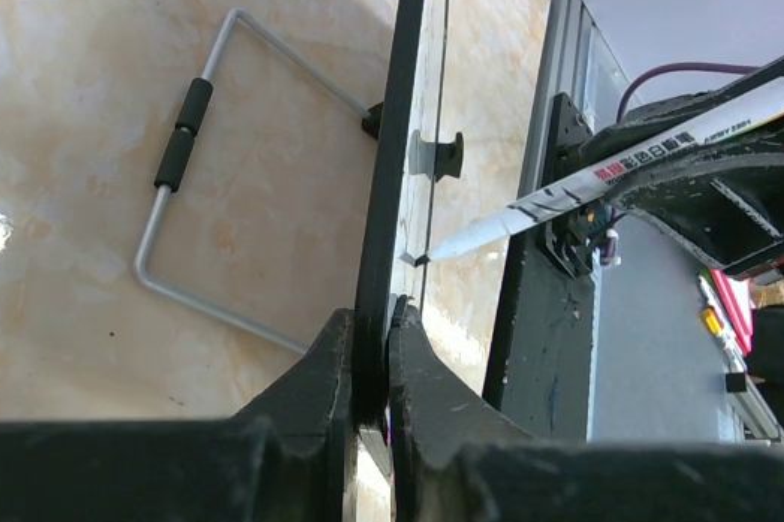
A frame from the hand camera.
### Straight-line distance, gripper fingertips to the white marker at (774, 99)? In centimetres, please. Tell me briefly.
Straight-line range from the fingertips to the white marker at (774, 99): 13.5 centimetres.

